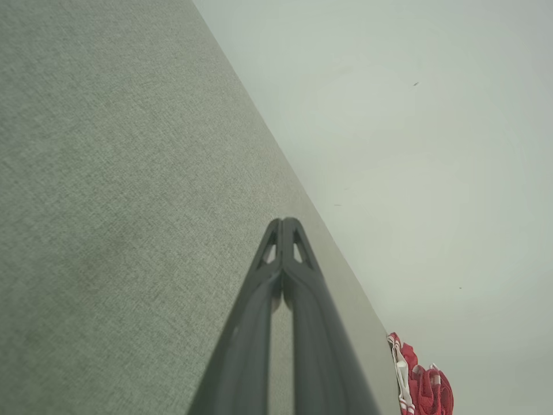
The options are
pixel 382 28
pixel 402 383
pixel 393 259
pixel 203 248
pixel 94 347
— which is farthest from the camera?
pixel 393 259

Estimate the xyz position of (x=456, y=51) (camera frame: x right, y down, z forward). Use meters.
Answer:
(0.327, -0.285, 0.497)

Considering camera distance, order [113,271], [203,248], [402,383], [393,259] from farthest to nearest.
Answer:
1. [393,259]
2. [402,383]
3. [203,248]
4. [113,271]

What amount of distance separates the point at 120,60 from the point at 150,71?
3.3 cm

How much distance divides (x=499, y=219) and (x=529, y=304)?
0.32 m

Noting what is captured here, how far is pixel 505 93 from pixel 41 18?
683mm

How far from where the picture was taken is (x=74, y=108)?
0.17 metres

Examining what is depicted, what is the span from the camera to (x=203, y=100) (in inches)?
12.72

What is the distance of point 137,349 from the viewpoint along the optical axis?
0.497ft

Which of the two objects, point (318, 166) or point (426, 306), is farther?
point (426, 306)

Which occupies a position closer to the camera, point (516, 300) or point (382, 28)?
point (382, 28)

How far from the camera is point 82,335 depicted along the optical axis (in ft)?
0.43

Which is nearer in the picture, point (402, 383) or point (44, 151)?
point (44, 151)

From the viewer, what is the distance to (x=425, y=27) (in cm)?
49.1

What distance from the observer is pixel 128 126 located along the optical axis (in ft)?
0.67

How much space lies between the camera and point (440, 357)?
87.9 centimetres

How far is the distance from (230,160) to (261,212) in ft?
0.23

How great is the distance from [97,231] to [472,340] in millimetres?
1053

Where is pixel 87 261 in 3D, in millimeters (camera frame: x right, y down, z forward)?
(-102, 29, 147)

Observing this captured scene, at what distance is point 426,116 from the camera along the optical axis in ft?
1.83

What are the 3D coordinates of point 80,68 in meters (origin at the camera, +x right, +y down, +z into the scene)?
(-0.133, -0.095, 0.189)

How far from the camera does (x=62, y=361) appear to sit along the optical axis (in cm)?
12.2

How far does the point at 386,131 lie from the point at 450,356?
2.581ft
